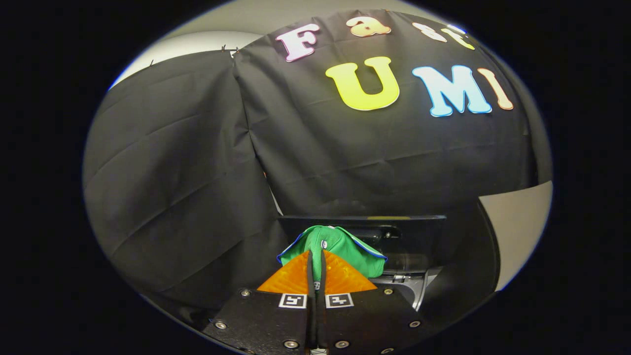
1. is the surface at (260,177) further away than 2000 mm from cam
No.
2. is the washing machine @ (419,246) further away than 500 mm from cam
No.
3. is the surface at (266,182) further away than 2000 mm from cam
No.
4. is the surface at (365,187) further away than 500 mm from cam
Yes.
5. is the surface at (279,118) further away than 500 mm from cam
Yes.
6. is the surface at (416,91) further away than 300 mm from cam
Yes.
